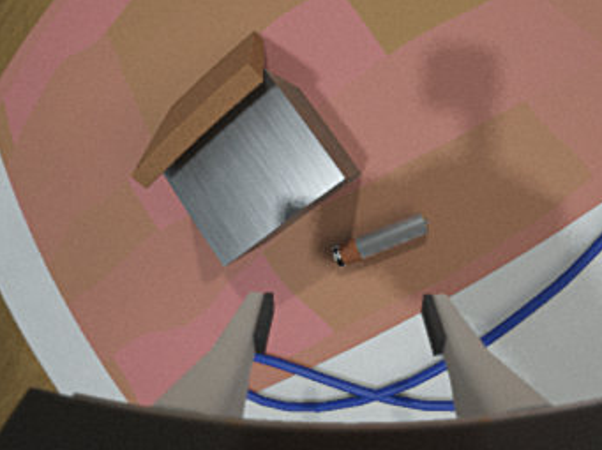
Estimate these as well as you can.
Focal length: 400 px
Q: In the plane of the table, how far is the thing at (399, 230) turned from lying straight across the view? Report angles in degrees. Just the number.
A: 25
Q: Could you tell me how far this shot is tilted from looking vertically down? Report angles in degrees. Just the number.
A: 19
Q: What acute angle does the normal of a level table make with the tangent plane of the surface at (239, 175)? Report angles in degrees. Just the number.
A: 90
